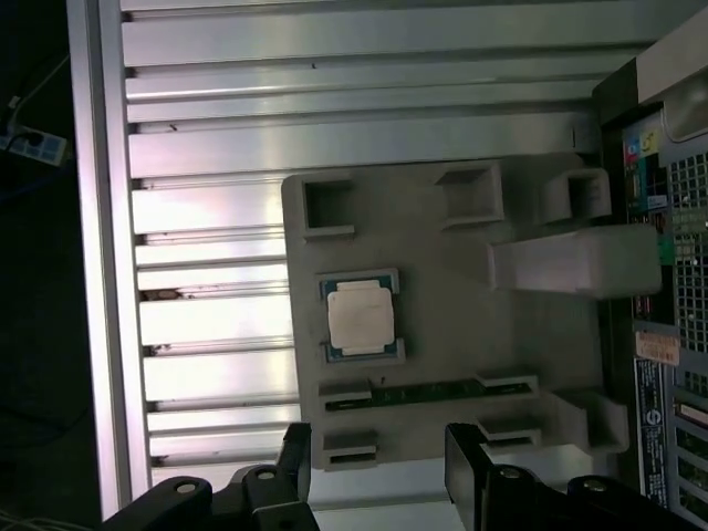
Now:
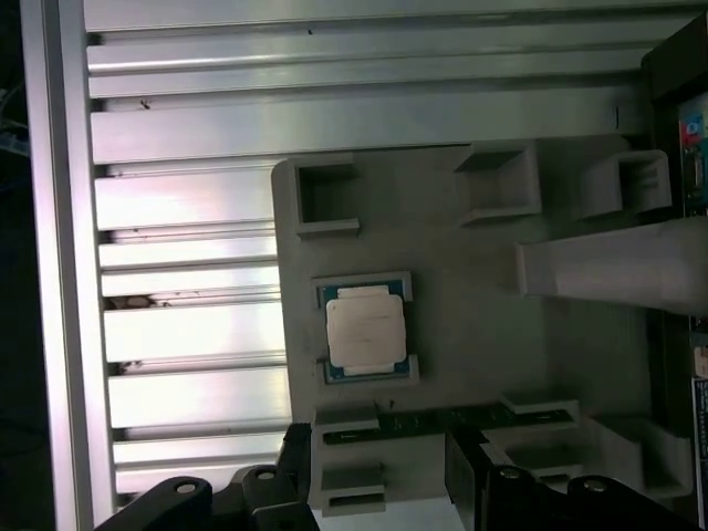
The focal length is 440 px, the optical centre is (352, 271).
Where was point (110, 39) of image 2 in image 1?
[143, 72]
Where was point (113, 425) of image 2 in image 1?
[147, 398]
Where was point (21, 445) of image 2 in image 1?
[34, 436]
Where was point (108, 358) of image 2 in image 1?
[143, 342]
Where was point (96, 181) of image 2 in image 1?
[133, 193]
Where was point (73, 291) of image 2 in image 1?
[113, 285]
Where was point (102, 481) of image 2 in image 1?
[138, 449]
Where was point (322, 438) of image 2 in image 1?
[324, 407]
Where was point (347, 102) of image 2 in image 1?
[345, 125]
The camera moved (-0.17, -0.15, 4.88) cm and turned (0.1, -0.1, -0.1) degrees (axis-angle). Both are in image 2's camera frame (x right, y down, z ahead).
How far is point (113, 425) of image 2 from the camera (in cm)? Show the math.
Same point in image 1: (147, 398)
Lens distortion: small
Without the rotation = (147, 398) rotated by (-0.1, 0.1, 0.1) degrees = (148, 398)
Disparity in x = 148 − 113 = 35 px
Pixels from centre = 148 − 352 = -204 px
Depth = (focal length × move right − pixels from centre × move ahead) ÷ disparity = (440 × (-0.17) − (-204) × 4.88) ÷ 35 = (-74.8 − (-995.52)) ÷ 35 = 920.72 ÷ 35 = 26.3 cm
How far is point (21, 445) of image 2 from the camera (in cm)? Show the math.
Same point in image 1: (34, 436)
Lens distortion: small
Without the rotation = (34, 436) rotated by (-0.1, 0.1, 0.1) degrees = (35, 436)
Disparity in x = 35 − 21 = 14 px
Pixels from centre = 35 − 352 = -317 px
Depth = (focal length × move right − pixels from centre × move ahead) ÷ disparity = (440 × (-0.17) − (-317) × 4.88) ÷ 14 = (-74.8 − (-1546.96)) ÷ 14 = 1472.16 ÷ 14 = 105.2 cm
